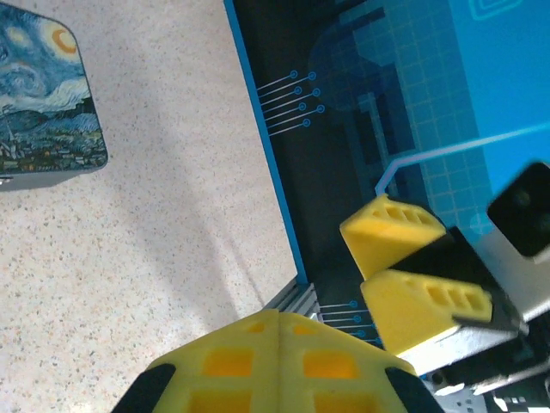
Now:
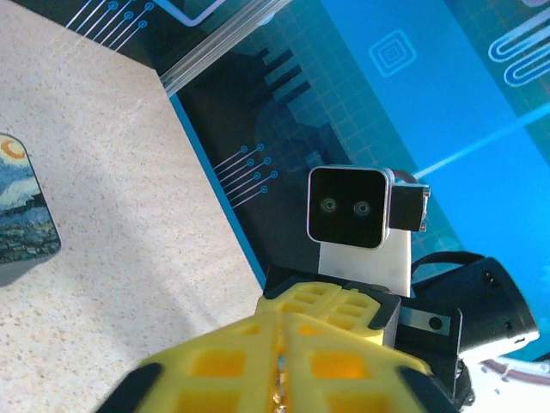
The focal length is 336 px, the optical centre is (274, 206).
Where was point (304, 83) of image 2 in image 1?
[378, 10]
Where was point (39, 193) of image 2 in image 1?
[89, 96]
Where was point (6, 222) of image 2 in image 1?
[56, 126]
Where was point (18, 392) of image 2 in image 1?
[60, 290]
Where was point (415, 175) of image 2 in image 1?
[473, 142]
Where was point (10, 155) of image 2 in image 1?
[61, 48]
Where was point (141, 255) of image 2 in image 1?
[177, 173]
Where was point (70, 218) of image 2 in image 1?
[113, 124]
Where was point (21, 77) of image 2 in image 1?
out of view
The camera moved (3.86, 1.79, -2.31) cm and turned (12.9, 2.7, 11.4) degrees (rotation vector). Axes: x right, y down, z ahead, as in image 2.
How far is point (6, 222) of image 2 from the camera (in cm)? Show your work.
Same point in image 1: (56, 126)
Lens distortion: small
Corrected for the turn = (56, 126) rotated by (-12.9, -2.7, -11.4) degrees = (32, 248)
Shift in x = 32 − 6 = 26 px
Pixels from centre = 32 − 274 = -242 px
Depth = (focal length × move right − pixels from centre × move ahead) / shift = (336 × 3.86 − (-242) × (-2.31)) / 26 = (1296.96 − 559.02) / 26 = 737.94 / 26 = 28.4 cm
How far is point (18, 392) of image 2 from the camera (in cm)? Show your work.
Same point in image 1: (60, 290)
Lens distortion: small
Corrected for the turn = (60, 290) rotated by (-12.9, -2.7, -11.4) degrees = (45, 431)
Shift in y = 431 − 392 = 39 px
Pixels from centre = 431 − 206 = 225 px
Depth = (focal length × move down − pixels from centre × move ahead) / shift = (336 × 1.79 − 225 × (-2.31)) / 39 = (601.44 − (-519.75)) / 39 = 1121.19 / 39 = 28.7 cm
